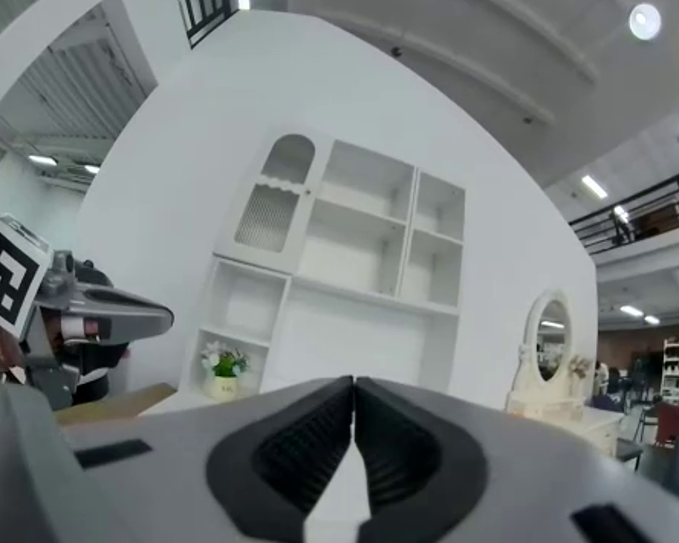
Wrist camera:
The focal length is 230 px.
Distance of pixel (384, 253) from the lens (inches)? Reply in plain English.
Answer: Pixel (384, 253) appears at a camera distance of 43.5 in.
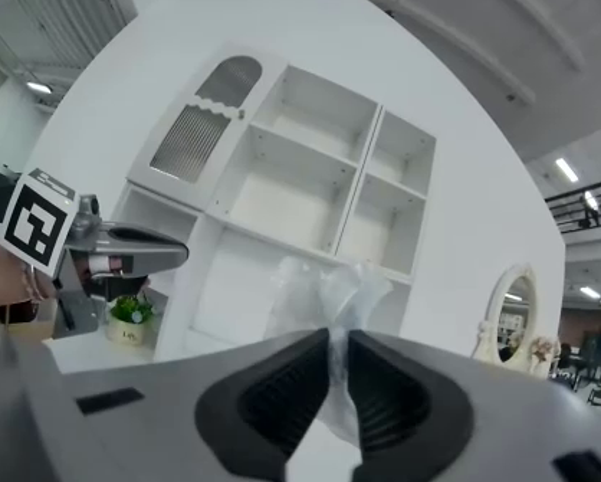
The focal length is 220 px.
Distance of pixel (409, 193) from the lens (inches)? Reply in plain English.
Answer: Pixel (409, 193) appears at a camera distance of 27.4 in.
